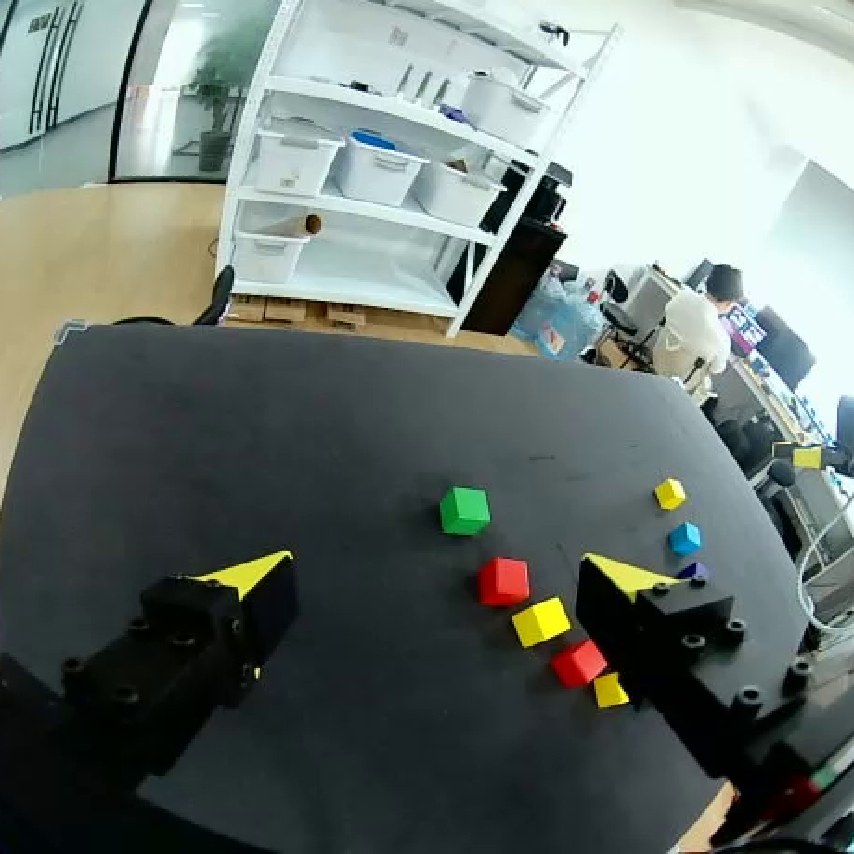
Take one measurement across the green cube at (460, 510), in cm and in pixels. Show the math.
True size ≈ 3.9 cm
Opposite edges: (440, 510), (487, 510)
Size in pixels = 487 - 440 = 47 px
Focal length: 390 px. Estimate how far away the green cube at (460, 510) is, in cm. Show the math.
Depth = focal length * true size / size in pixels = 390 * 3.9 / 47 = 32.4 cm
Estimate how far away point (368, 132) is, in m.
1.258
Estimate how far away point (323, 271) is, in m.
1.613
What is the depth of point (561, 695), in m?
0.252
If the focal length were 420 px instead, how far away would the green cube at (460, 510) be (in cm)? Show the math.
Depth = focal length * true size / size in pixels = 420 * 3.9 / 47 = 34.9 cm
